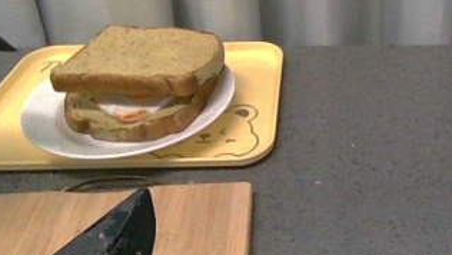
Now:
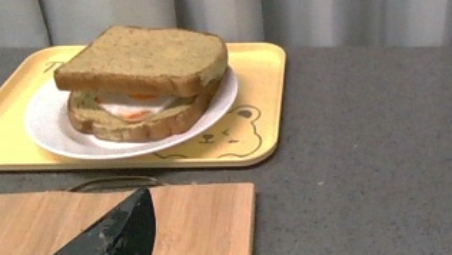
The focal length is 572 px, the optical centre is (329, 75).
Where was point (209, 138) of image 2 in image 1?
[206, 137]
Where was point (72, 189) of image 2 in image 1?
[68, 189]
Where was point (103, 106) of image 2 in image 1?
[100, 106]
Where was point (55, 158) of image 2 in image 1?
[51, 158]
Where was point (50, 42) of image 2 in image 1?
[47, 41]
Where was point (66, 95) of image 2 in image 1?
[62, 95]
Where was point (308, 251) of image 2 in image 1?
[305, 250]
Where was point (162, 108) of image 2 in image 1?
[158, 107]
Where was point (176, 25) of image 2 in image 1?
[173, 24]
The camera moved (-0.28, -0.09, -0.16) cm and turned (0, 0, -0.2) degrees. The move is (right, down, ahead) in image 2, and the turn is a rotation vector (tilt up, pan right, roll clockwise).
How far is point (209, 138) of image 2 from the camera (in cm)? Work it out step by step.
Match in image 1: (206, 137)
Lens distortion: small
Without the rotation = (206, 137) rotated by (0, 0, 0.2) degrees = (206, 137)
Disparity in x = 206 - 209 = -3 px, too small to triangulate
Depth ~ 56.3 cm
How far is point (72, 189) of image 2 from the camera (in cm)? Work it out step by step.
Match in image 1: (68, 189)
Lens distortion: small
Without the rotation = (68, 189) rotated by (0, 0, 0.2) degrees = (68, 188)
Disparity in x = 68 - 72 = -4 px, too small to triangulate
Depth ~ 49.8 cm
